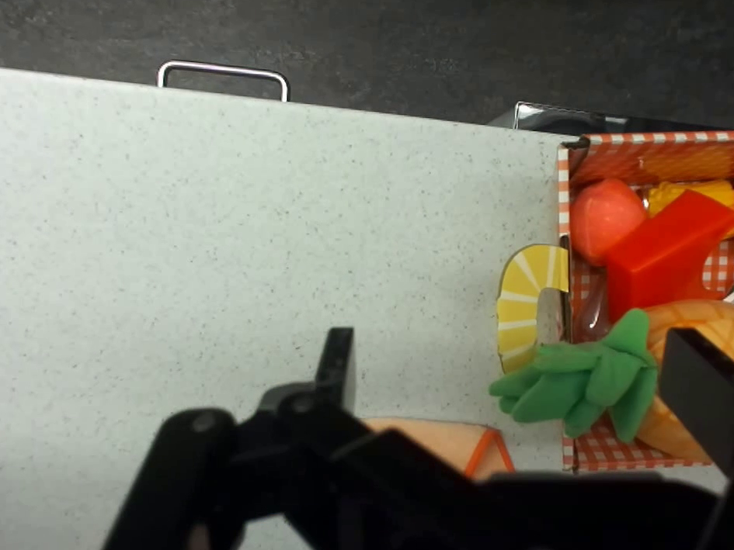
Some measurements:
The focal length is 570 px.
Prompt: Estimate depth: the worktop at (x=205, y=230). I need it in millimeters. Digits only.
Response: 384

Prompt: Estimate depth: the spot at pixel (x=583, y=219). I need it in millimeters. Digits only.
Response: 330

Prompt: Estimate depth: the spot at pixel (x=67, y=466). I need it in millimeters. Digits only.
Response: 411

